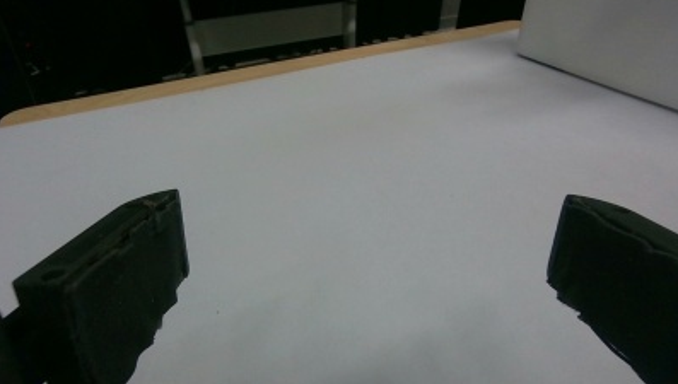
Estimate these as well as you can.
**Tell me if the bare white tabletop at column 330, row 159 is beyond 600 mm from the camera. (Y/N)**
N

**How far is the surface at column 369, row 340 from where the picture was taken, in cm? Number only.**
16.9

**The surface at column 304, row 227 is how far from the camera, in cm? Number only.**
22.7

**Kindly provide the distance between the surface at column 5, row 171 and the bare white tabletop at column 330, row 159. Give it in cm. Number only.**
24.4

